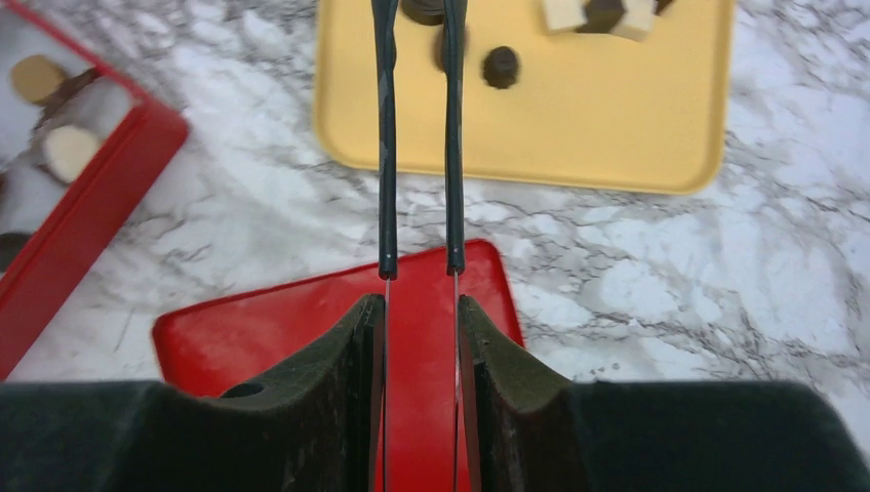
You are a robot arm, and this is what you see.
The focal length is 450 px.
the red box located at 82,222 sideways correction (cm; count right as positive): -20.6
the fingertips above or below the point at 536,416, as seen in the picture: above
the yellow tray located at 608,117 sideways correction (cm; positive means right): +13.6
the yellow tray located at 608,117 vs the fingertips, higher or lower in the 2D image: higher
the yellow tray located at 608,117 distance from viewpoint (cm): 33.8
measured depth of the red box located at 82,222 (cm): 26.2
